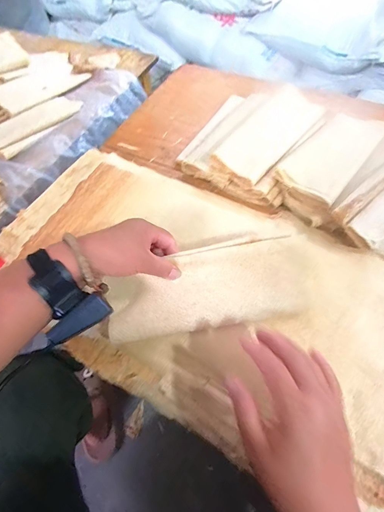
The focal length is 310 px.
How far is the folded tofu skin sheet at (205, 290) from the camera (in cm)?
39.7
